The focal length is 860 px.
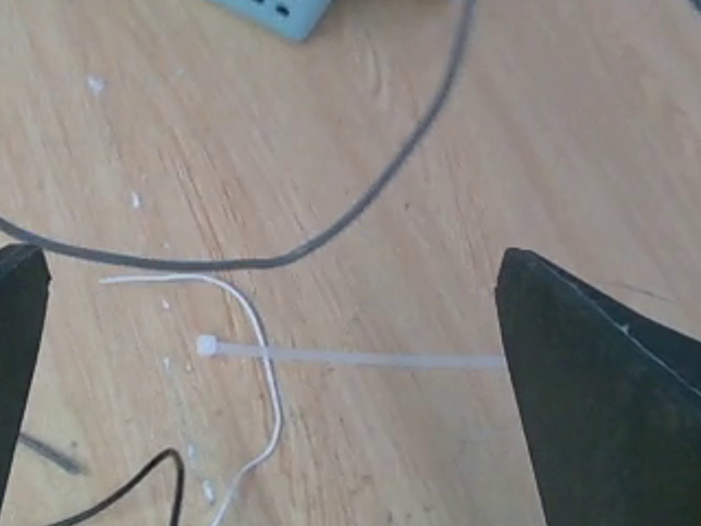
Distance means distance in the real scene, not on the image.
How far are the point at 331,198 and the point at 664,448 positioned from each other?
13.26 inches

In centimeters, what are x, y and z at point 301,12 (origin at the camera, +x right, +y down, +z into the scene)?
(-2.5, -12.9, 43.1)

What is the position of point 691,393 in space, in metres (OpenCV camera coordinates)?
(0.033, 0.012, 0.087)

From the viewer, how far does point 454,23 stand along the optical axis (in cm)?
49.6

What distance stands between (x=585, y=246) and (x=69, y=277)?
254 mm

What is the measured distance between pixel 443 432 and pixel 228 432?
3.64 inches

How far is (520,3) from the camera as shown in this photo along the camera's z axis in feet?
1.699

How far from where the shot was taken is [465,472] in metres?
0.377

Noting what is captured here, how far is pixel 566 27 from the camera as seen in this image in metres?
0.519

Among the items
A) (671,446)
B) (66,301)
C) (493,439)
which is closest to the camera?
(671,446)

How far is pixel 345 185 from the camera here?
0.425 metres

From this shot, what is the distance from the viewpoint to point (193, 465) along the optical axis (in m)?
0.347

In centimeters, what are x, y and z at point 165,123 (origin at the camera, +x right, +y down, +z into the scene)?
(-9.1, -6.8, 41.3)

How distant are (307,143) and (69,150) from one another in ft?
0.383

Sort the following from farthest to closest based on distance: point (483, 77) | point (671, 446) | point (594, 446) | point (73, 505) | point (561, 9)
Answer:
1. point (561, 9)
2. point (483, 77)
3. point (73, 505)
4. point (594, 446)
5. point (671, 446)

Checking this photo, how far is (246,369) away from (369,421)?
0.056 m

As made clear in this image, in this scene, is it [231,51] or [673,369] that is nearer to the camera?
[673,369]

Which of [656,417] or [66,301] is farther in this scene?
[66,301]

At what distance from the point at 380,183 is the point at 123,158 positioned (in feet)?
0.414

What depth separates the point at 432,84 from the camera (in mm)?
470

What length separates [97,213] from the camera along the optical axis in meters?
0.383

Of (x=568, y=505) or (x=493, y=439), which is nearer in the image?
(x=568, y=505)

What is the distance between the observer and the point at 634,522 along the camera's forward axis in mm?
98
